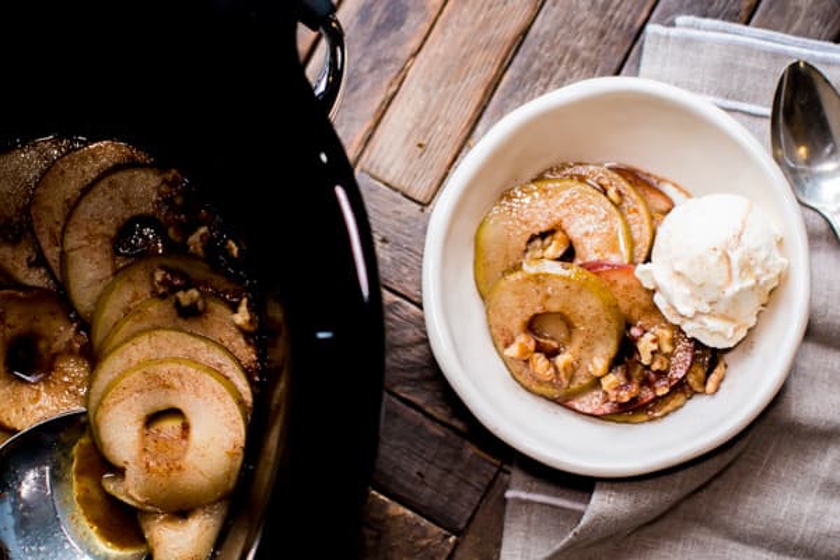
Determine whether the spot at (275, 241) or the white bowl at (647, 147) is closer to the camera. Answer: the spot at (275, 241)
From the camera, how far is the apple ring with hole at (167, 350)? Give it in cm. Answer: about 62.5 cm
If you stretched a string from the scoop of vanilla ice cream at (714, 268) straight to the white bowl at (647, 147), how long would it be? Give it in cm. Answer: about 7.3 cm
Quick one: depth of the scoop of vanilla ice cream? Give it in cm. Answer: about 67.3 cm
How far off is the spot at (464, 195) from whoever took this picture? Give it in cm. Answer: about 69.0 cm
